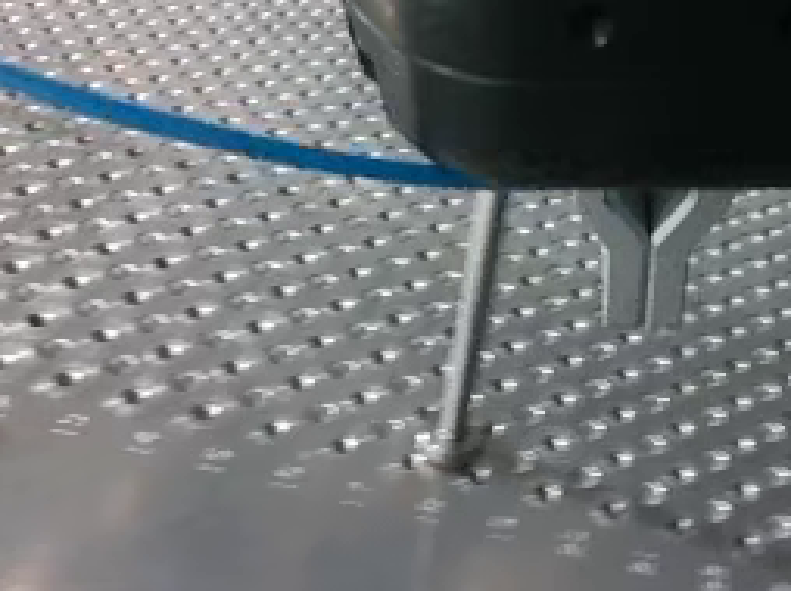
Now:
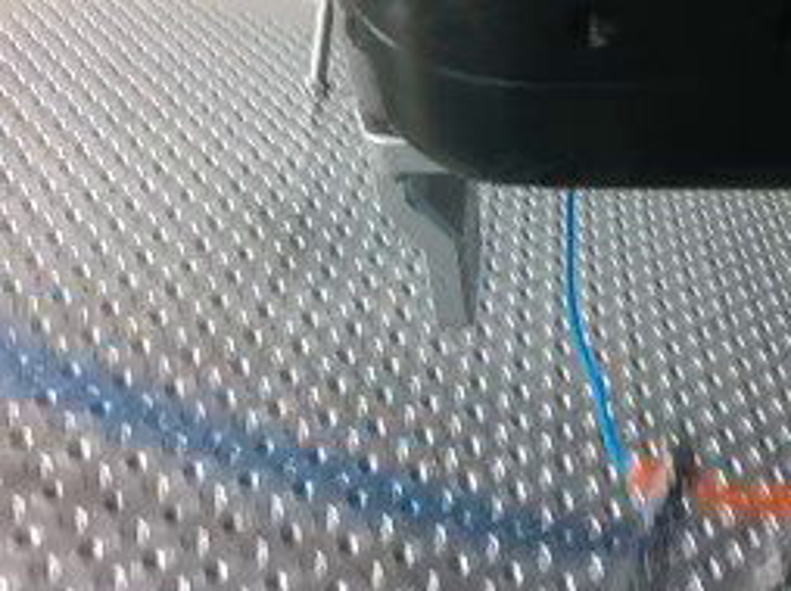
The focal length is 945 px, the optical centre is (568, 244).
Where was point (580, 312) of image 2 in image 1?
hidden
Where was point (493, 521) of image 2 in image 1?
hidden
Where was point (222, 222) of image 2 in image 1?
out of view
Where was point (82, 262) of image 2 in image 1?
[142, 5]
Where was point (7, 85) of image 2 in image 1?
out of view
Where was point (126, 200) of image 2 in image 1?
out of view
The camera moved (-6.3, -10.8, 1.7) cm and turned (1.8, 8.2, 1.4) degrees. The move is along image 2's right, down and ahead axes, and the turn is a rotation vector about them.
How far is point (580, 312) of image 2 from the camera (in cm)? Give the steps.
Same point in image 1: hidden, so can't triangulate
Depth by eye ≈ 50.4 cm
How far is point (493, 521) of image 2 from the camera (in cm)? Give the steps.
Same point in image 1: hidden, so can't triangulate
Depth by eye ≈ 36.7 cm
